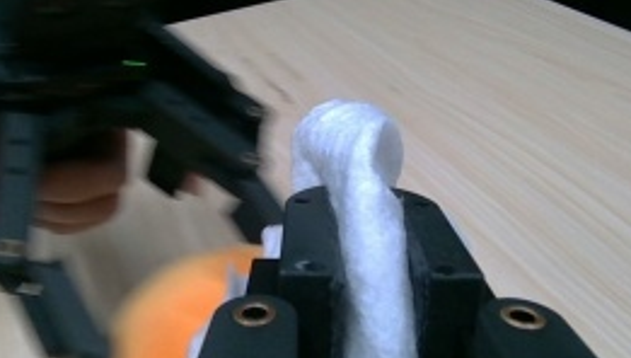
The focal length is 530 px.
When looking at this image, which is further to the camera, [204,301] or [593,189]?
[593,189]

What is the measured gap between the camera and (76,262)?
0.282m

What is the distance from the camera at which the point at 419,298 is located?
0.263 feet

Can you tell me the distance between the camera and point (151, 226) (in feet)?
0.998

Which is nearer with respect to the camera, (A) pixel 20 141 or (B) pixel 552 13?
(A) pixel 20 141

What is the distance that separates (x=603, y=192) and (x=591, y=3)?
4.742ft

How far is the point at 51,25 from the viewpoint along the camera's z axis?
161 mm

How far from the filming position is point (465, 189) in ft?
1.069

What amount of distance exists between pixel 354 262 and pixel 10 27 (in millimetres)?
132

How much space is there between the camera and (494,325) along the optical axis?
0.066 metres

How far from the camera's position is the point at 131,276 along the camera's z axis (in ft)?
0.901

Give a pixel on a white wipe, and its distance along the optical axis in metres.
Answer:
(361, 264), 0.087 metres

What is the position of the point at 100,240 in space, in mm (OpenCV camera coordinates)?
(-122, 35, 295)

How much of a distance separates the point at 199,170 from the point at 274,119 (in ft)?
0.693

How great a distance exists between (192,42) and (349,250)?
455mm

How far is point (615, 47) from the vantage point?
1.579ft

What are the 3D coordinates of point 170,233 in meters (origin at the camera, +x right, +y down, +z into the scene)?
(-0.083, 0.031, 0.300)

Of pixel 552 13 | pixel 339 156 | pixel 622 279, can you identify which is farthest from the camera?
pixel 552 13
